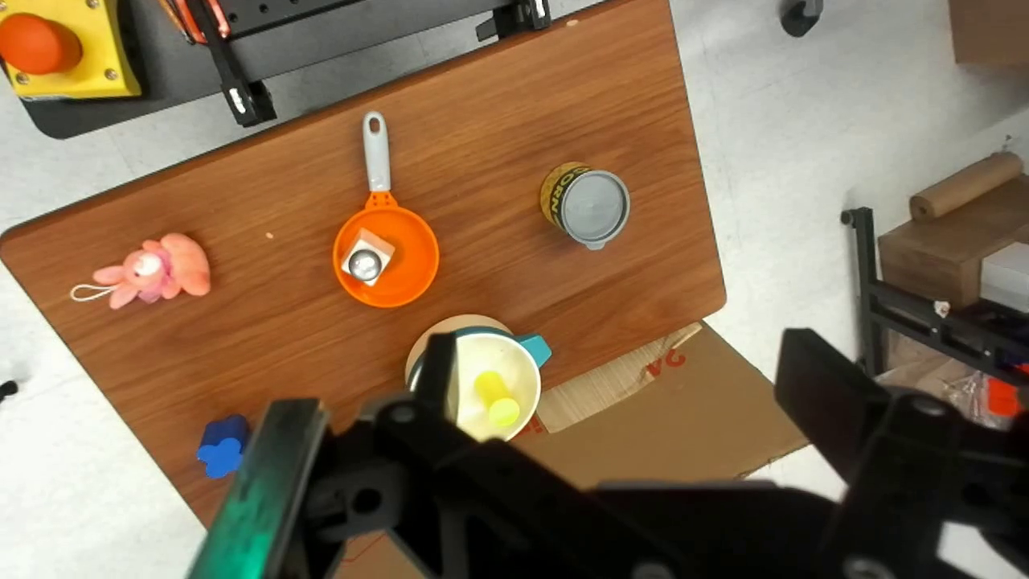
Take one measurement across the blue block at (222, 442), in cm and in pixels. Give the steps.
Real size ≈ 5.5 cm
Edges: (211, 477), (232, 415)
Size in pixels = sqrt((232 - 211)^2 + (477 - 415)^2) = 65 px
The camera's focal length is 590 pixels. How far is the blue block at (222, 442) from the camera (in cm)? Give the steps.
Depth = focal length * real size / size in pixels = 590 * 5.5 / 65 = 49.9 cm
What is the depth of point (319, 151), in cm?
48.1
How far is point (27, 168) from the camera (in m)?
1.045
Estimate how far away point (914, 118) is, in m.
1.472
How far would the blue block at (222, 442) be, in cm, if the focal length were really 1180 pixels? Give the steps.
Depth = focal length * real size / size in pixels = 1180 * 5.5 / 65 = 99.8 cm
